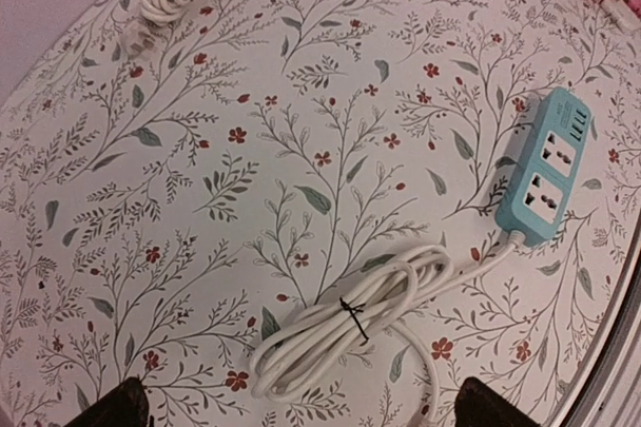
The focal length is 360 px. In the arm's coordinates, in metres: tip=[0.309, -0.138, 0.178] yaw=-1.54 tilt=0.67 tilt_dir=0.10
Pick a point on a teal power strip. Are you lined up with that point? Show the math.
Teal power strip: at (533, 202)
Spot straight below the gripper: (313, 345)
Gap right in the picture ≈ 0.180 m
Gap up in the picture ≈ 0.102 m
Picture right, in the arm's axes = (cos(yaw), sin(yaw)) = (cos(-1.54), sin(-1.54)) = (0.031, -1.000)
Picture up, in the arm's axes = (-sin(yaw), cos(yaw)) = (1.000, 0.031)
Move = gap right × picture right + gap up × picture up = 0.180 × (0.031, -1.000) + 0.102 × (1.000, 0.031) = (0.108, -0.177) m
New position = tip + move = (0.309, -0.138) + (0.108, -0.177) = (0.417, -0.315) m
Distance to move = √(0.108² + (-0.177)²) = 0.207 m
Lined up (within 0.02 m)? 0.207 ≥ 0.02, so no
